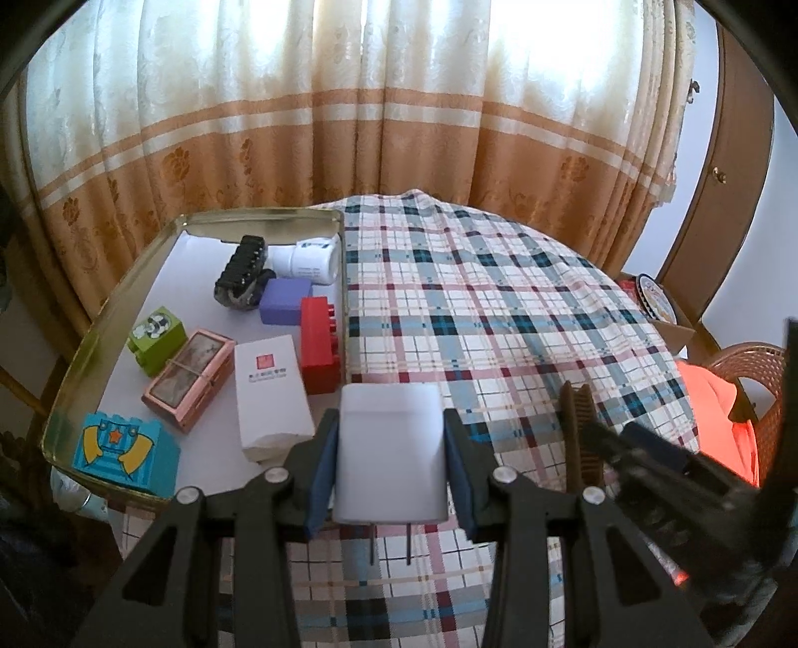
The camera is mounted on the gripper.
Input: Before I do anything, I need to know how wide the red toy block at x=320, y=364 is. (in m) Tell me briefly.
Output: Just about 0.023 meters.
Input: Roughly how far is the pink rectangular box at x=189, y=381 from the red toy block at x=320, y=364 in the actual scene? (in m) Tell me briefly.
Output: Roughly 0.089 meters.
